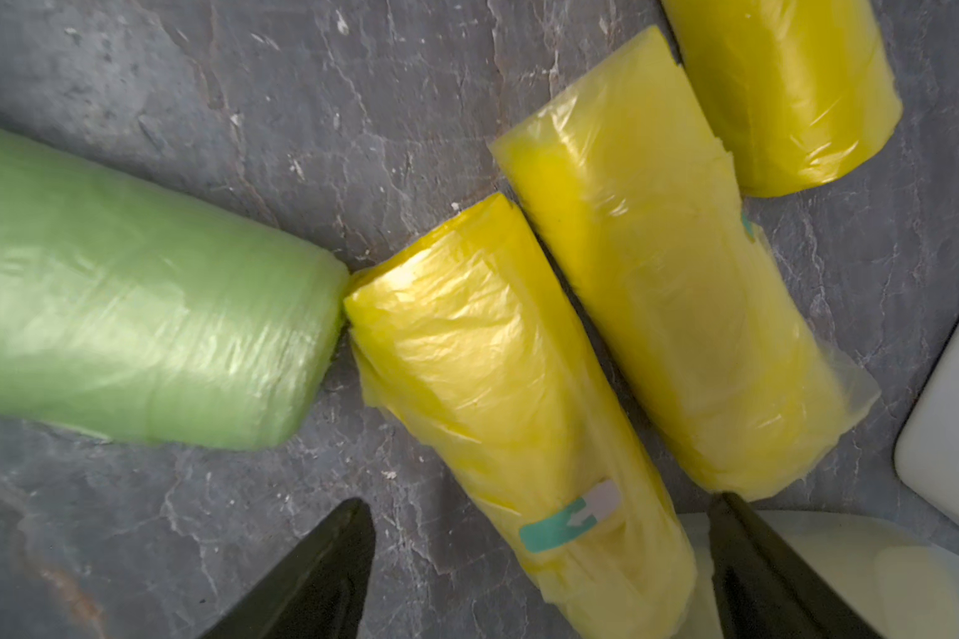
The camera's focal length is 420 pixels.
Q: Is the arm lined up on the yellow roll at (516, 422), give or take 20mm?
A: Yes.
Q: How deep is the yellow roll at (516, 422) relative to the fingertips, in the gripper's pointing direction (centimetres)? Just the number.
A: 2.5
